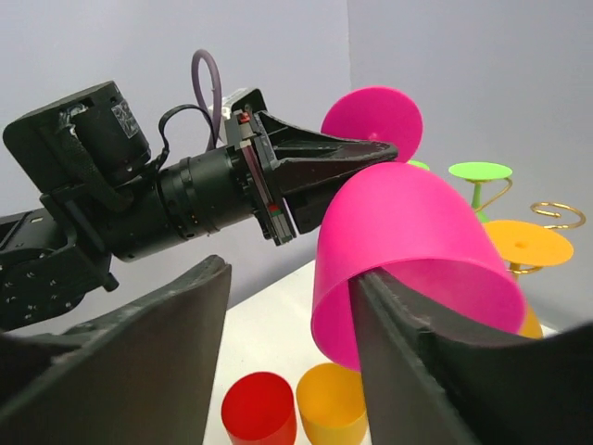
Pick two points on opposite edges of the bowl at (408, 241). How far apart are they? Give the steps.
Physical size: about 6.8 cm
Edge pixels: (314, 279), (488, 239)
Size in the image = sqrt((488 - 314)^2 + (279 - 239)^2) = 179 px
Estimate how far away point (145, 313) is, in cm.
8.3
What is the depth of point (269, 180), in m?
0.220
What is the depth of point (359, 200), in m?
0.161
